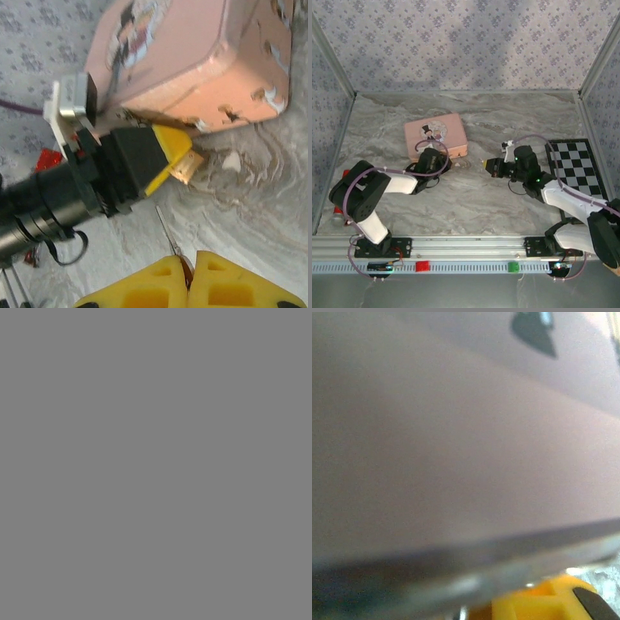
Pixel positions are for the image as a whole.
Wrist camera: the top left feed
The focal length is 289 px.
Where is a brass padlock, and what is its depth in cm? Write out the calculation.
Position in the image: (188, 166)
Edge pixels: (177, 179), (197, 153)
Span in pixels = √((197 - 177)² + (179 - 153)²) = 33 px
Real span ≈ 3.0 cm
Distance from the camera = focal length × real span / span in pixels = 289 × 3.0 / 33 = 26.3 cm
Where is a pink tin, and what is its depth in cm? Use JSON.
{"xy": [191, 54], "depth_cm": 19.5}
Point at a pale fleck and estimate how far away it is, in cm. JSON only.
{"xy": [231, 160], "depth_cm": 25.9}
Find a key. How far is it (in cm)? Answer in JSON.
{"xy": [168, 233], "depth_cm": 28.8}
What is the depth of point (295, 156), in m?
0.215
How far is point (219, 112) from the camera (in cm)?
24.1
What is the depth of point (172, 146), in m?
0.244
